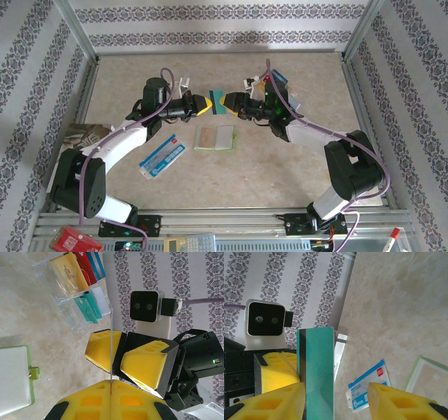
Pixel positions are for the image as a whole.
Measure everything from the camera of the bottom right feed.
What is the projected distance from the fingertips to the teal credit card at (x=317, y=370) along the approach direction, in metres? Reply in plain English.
Along the tool axis, the teal credit card at (x=317, y=370) sits beyond the tool tip by 0.006 m.
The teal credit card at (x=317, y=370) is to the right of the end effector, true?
No.
